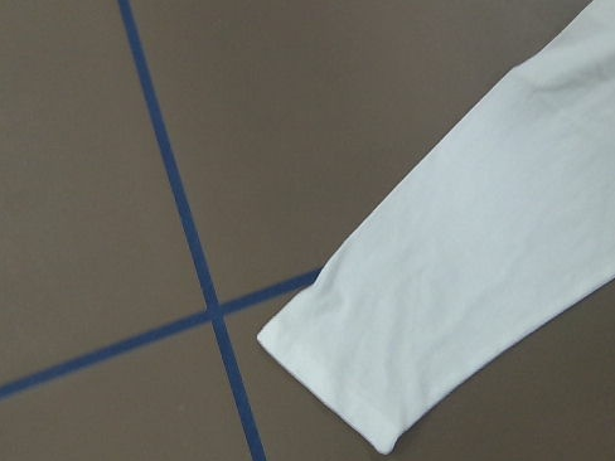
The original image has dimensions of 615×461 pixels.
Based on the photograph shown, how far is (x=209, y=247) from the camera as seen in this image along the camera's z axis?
0.48m

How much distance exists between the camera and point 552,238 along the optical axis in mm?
459

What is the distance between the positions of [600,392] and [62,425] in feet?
1.36

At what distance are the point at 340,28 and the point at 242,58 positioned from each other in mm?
90

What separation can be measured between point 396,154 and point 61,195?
0.29 m

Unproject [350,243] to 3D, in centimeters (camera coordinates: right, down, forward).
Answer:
(3.5, 1.1, 47.4)

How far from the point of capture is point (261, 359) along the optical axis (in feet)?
1.50

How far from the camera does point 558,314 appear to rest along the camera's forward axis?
0.45 metres

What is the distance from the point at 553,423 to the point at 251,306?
0.25 metres

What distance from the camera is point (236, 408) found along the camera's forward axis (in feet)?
1.47

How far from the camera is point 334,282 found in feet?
1.53

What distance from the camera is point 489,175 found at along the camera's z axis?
0.48 meters

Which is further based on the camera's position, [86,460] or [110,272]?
[110,272]

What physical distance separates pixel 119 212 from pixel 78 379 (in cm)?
14.0

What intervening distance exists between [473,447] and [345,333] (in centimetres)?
12.7

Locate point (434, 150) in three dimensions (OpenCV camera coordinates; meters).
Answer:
(0.105, -0.066, 0.486)

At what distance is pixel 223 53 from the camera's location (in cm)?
52.4

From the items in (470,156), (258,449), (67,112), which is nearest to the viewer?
(258,449)

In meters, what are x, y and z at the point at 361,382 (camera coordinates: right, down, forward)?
(0.041, 0.117, 0.445)

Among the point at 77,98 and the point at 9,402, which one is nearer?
the point at 9,402

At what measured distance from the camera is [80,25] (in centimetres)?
54.4

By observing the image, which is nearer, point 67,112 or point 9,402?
point 9,402

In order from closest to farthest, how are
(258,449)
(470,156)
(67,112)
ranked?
(258,449), (470,156), (67,112)
